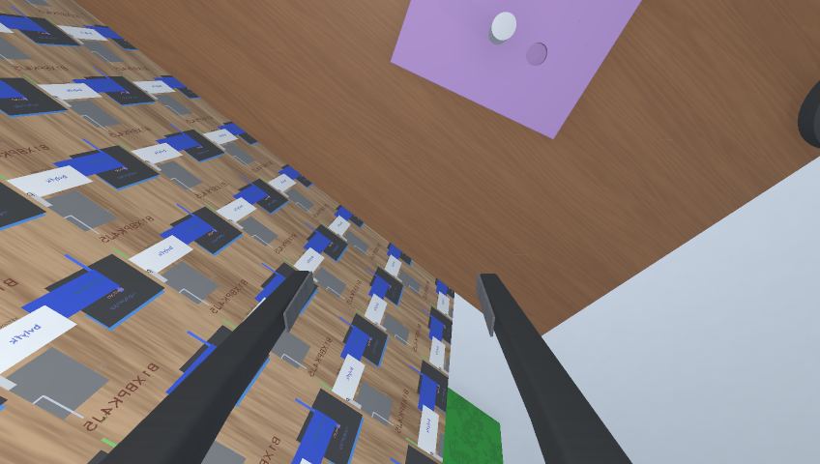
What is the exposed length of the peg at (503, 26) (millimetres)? 54
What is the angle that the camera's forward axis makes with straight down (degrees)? 28
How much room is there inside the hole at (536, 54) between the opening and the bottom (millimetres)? 6
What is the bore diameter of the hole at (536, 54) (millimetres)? 20
